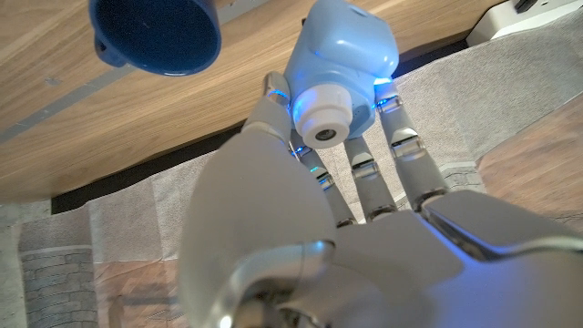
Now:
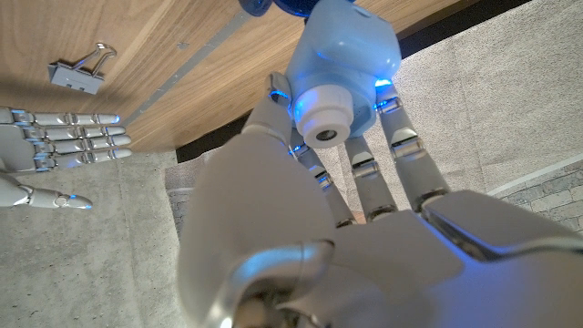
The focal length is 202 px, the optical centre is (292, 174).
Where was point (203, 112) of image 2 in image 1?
[91, 154]
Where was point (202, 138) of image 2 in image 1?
[91, 185]
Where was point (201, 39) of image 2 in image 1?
[80, 79]
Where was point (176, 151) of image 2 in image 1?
[51, 201]
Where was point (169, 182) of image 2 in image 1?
[27, 241]
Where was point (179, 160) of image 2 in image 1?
[55, 212]
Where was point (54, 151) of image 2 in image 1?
out of view
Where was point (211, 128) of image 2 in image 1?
[106, 173]
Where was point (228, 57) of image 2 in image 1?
[117, 100]
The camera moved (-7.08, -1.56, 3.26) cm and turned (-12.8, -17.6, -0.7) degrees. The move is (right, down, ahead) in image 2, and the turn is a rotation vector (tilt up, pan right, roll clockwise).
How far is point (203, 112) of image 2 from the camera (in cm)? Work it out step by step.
In image 1: (91, 154)
Lens distortion: small
With the camera's turn undone = (91, 154) rotated by (12.8, 17.6, 0.7) degrees = (183, 114)
Shift in x = 183 - 203 = -20 px
Pixels from centre = 183 - 292 = -109 px
Depth = (focal length · move right - pixels from centre · move ahead) / shift = (202 · (-7.08) - (-109) · 3.26) / (-20) = (-1430.16 - (-355.34)) / (-20) = -1074.82 / (-20) = 53.7 cm
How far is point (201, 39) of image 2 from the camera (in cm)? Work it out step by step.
In image 1: (80, 79)
Lens distortion: small, but non-square pixels can throw off triangulation
Estimated depth ≈ 29.9 cm
